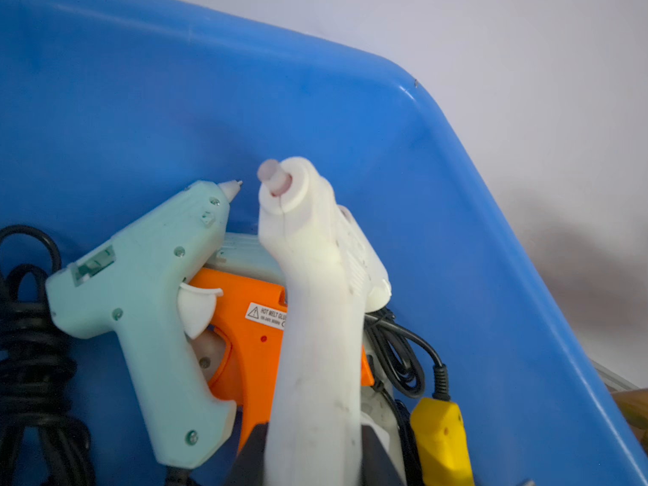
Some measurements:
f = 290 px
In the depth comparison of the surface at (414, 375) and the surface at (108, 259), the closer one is the surface at (108, 259).
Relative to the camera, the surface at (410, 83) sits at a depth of 194 mm.
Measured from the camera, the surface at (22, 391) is 105 mm away.
